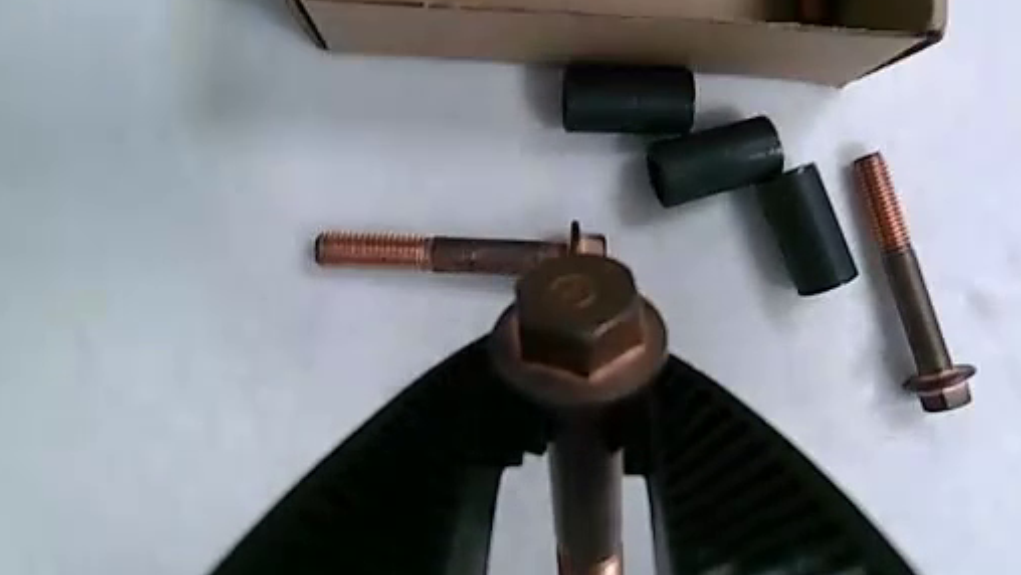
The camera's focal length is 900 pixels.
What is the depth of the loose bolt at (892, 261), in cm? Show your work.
Actual span: about 7.5 cm
Edge pixels: (852, 167), (955, 410)
Span in the image = sqrt((955 - 852)^2 + (410 - 167)^2) = 264 px
Distance = focal length * actual span / span in the image = 900 * 7.5 / 264 = 25.6 cm
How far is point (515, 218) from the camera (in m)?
0.253
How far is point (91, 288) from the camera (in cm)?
23.5
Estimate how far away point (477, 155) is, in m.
0.252
